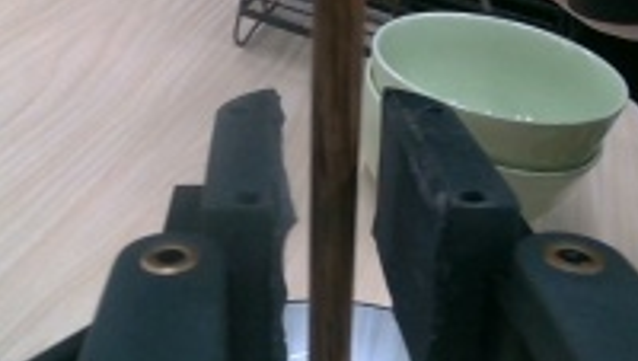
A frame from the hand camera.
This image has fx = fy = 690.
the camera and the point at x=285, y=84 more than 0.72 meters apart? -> no
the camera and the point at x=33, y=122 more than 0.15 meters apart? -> yes
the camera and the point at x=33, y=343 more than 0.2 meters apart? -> yes
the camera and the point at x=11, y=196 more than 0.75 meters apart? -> no
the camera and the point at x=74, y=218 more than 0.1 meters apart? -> yes
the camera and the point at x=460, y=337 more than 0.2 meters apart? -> no
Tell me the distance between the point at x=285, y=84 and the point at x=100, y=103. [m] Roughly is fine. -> 0.12 meters
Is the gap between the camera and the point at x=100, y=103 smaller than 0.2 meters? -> no
